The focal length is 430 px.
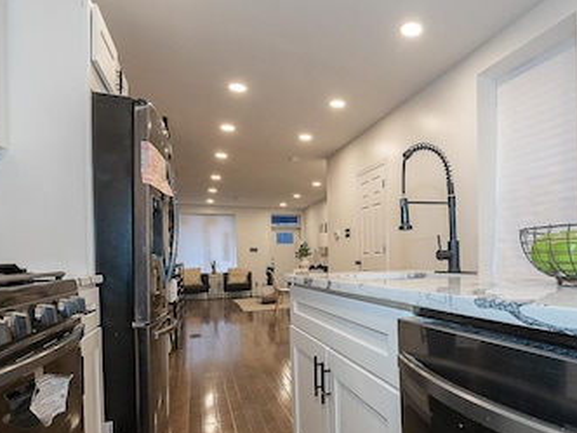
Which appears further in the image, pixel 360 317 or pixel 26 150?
pixel 26 150

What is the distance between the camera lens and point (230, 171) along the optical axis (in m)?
7.42

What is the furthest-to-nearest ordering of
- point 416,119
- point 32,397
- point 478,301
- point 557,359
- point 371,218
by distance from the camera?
point 371,218 → point 416,119 → point 32,397 → point 478,301 → point 557,359

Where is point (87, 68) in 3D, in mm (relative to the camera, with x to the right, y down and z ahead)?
(-825, -626, 2260)

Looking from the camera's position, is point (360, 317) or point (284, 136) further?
point (284, 136)

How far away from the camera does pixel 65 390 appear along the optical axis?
4.17ft

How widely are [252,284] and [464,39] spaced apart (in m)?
9.85

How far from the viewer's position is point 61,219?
84.5 inches

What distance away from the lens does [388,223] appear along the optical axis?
4.17 m

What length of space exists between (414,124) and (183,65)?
186cm

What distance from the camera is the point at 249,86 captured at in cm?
386

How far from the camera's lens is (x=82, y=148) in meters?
2.20

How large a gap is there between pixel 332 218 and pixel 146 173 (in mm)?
3950

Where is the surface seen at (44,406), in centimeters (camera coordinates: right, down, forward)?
(-56, 47, 115)

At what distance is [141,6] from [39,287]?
81.6 inches

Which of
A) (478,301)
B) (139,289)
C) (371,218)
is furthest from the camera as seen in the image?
(371,218)

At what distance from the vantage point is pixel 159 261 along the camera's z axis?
236cm

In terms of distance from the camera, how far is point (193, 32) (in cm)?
306

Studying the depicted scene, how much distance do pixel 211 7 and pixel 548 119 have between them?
6.80 feet

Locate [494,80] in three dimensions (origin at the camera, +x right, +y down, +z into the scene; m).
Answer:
(1.46, -0.95, 2.87)

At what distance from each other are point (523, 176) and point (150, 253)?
222 centimetres

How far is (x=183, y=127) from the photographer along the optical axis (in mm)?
5124

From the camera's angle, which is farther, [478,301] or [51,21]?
[51,21]
